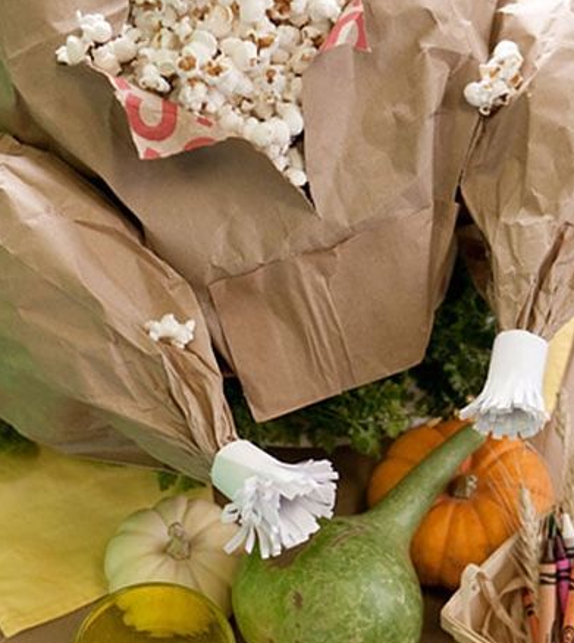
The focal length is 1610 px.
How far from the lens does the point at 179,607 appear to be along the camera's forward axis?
3.55ft

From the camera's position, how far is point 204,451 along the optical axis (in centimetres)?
107

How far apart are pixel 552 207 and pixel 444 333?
0.47ft

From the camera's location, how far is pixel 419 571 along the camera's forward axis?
119 cm

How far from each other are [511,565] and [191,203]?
1.11 feet

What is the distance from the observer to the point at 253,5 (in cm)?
111

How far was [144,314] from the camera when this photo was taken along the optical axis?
1.09 meters

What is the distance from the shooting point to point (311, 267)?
3.76 feet

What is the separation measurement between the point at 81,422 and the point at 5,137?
0.21 metres

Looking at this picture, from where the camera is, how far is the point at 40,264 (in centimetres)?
107

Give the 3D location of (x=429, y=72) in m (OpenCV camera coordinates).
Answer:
(0.10, -0.18, 1.15)

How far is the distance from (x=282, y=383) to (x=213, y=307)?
0.24ft

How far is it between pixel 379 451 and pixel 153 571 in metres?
0.20

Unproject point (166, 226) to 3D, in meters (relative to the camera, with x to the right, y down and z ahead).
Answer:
(-0.08, -0.07, 1.12)

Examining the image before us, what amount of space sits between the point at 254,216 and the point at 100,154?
116 millimetres

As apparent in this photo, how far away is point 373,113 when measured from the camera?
45.3 inches

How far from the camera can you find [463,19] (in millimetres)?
1187

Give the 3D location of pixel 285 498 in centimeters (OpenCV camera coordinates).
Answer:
(0, 11, 102)
